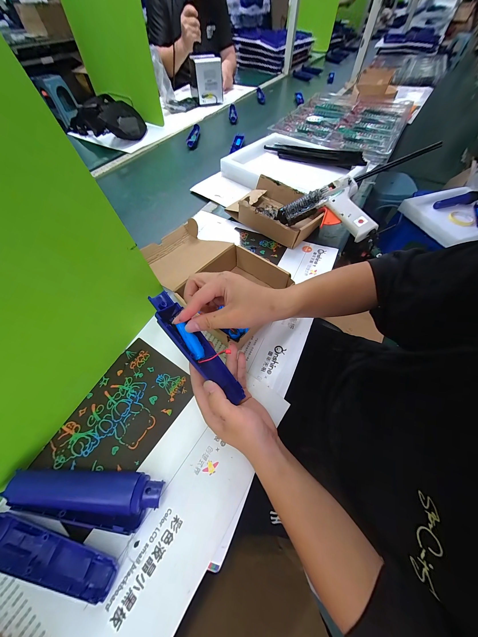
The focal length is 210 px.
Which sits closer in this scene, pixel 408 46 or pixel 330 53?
pixel 408 46

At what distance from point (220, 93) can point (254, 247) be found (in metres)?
0.98

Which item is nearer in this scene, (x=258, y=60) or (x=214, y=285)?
(x=214, y=285)

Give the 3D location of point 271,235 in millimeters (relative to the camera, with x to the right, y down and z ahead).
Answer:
(76, -193, 481)

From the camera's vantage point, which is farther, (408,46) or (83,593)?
(408,46)

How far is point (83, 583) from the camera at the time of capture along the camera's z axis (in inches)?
8.13

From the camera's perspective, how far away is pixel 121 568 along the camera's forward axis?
21.7 centimetres

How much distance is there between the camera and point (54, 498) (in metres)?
0.23

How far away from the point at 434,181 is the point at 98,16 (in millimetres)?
2158

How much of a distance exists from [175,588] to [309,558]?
0.464 feet

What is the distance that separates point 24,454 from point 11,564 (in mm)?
104

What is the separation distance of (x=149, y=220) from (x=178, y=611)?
679 millimetres

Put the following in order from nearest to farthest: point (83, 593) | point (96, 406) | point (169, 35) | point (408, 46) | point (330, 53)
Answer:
point (83, 593)
point (96, 406)
point (169, 35)
point (408, 46)
point (330, 53)

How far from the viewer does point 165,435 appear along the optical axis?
11.26 inches

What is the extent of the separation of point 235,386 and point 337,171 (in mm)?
690

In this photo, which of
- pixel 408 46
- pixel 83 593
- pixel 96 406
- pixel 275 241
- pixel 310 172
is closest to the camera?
pixel 83 593

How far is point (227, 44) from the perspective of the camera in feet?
3.56

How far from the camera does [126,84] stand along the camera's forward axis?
0.74 metres

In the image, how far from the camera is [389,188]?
3.516ft

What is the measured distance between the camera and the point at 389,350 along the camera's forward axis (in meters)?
0.44

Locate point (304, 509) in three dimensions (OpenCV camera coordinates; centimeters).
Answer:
(7.4, 21.5, 23.3)

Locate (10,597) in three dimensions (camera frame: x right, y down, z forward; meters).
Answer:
(-0.232, 0.284, 0.211)

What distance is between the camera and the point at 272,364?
0.34 meters
